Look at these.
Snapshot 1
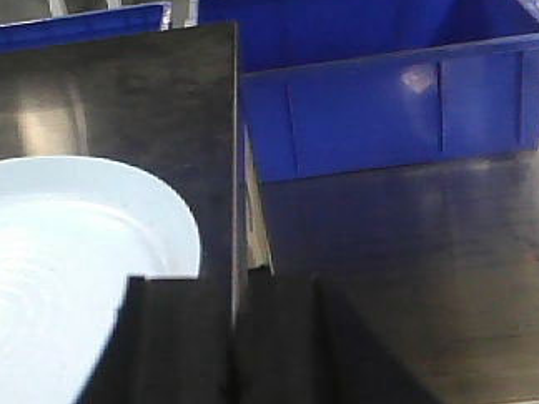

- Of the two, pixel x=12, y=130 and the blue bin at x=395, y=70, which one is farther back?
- the blue bin at x=395, y=70
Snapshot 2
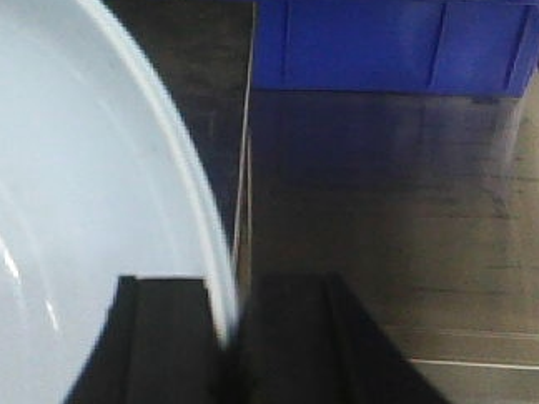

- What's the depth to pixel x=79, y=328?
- about 0.155 meters
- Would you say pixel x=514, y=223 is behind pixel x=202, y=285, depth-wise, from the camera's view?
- yes
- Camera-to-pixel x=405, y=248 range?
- about 0.945 meters
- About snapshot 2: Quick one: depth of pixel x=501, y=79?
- about 1.117 meters
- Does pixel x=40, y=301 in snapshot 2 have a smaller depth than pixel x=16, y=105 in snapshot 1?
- yes
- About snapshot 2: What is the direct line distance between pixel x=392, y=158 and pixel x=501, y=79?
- about 0.202 meters
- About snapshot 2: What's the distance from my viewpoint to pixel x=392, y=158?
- about 1.049 meters
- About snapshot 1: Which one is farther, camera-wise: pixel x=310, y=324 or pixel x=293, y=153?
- pixel x=293, y=153
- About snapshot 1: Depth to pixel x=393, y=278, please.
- about 0.961 meters
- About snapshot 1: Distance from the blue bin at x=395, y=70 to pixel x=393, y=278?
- about 0.264 meters
